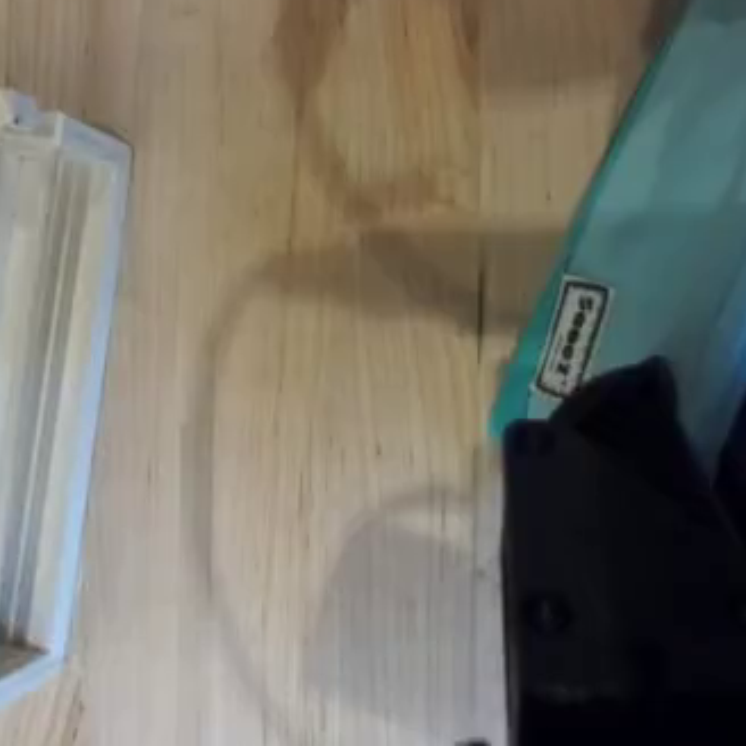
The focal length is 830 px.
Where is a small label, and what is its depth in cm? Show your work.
Location: (585, 301)
Opposite edges: (557, 397), (588, 283)
Size in the image = sqrt((588 - 557)**2 + (397 - 283)**2) = 118 px
True size ~ 3.2 cm
Distance = focal length * true size / size in the image = 830 * 3.2 / 118 = 22.5 cm
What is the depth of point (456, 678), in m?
0.277
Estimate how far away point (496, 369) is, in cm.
27.8
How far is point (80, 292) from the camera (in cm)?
28.0
